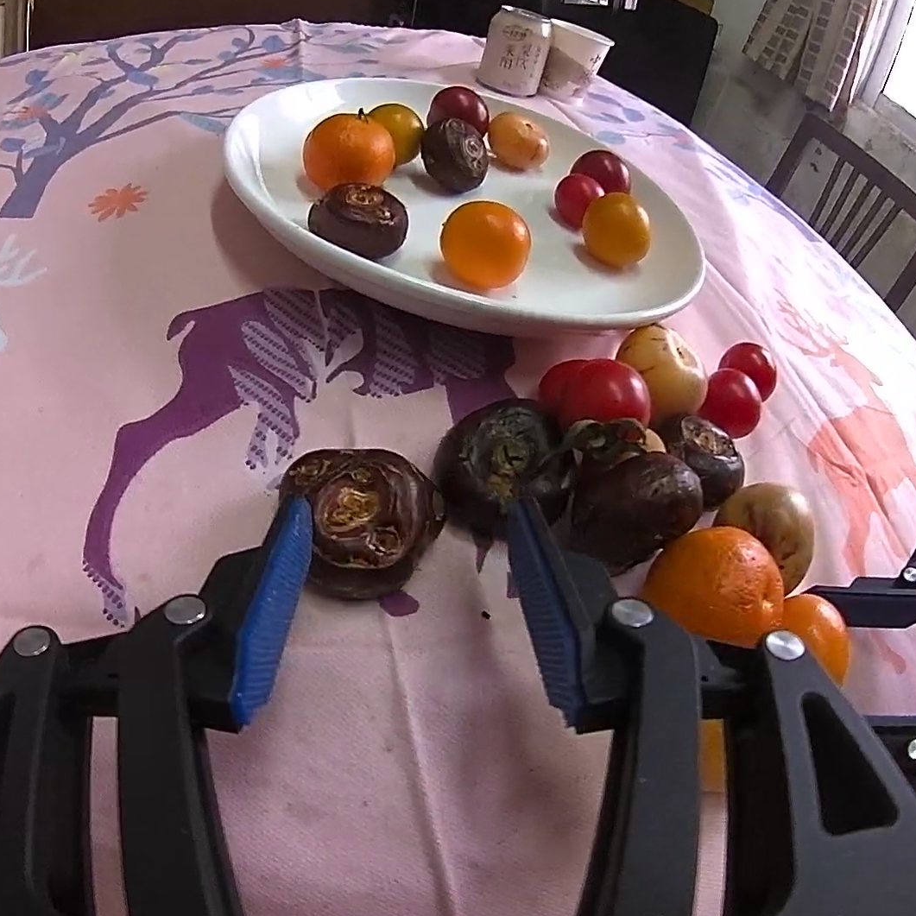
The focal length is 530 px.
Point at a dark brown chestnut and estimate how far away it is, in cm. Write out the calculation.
Pixel: (375, 512)
Edge pixels: (342, 449), (394, 590)
Size in pixels = sqrt((394 - 342)**2 + (590 - 449)**2) = 150 px
True size ~ 4.1 cm
Distance from the camera = focal length * true size / size in pixels = 530 * 4.1 / 150 = 14.5 cm
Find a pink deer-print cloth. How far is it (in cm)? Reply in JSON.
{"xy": [30, 375], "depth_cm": 15.8}
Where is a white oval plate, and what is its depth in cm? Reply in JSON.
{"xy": [563, 289], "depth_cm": 23.7}
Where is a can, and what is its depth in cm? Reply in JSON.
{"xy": [520, 36], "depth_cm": 43.5}
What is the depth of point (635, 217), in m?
0.24
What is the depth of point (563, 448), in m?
0.14
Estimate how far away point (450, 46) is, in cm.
57.2
